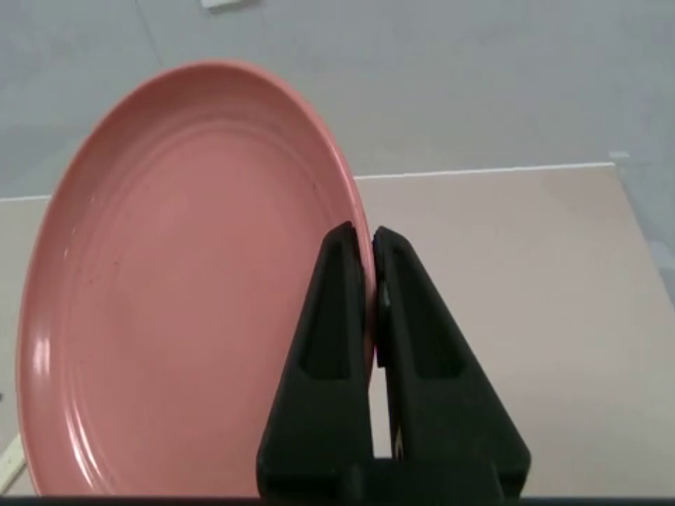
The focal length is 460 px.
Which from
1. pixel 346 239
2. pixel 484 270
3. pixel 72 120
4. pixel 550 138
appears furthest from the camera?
pixel 72 120

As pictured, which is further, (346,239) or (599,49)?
(599,49)

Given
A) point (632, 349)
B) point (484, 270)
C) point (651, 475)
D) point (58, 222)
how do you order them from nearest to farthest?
1. point (58, 222)
2. point (651, 475)
3. point (632, 349)
4. point (484, 270)

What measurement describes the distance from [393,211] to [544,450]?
1.150 ft

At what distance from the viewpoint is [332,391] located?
0.251 ft

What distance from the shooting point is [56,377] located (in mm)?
178

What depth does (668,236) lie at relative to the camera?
0.627 metres

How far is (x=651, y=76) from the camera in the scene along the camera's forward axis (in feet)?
1.698

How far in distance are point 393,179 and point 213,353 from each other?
1.796 feet

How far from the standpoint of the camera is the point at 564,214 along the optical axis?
52.3 centimetres

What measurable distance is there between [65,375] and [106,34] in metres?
0.673

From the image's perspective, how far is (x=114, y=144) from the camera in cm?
16.9

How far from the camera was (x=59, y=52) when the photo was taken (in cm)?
72.7

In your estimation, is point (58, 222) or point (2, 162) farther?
point (2, 162)

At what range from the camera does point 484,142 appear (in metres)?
0.618

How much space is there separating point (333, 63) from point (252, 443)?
56.0 cm

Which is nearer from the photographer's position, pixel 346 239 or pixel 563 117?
pixel 346 239

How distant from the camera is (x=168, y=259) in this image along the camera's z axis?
169 millimetres

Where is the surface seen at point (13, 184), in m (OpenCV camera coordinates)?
(-0.707, -0.149, 0.986)

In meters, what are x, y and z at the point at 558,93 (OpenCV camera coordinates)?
(0.266, -0.193, 0.554)

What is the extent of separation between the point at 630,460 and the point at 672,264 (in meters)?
0.462

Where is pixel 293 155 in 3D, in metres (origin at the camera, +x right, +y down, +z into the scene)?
(-0.014, -0.030, 0.140)

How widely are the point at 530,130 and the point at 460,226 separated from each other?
0.170 m
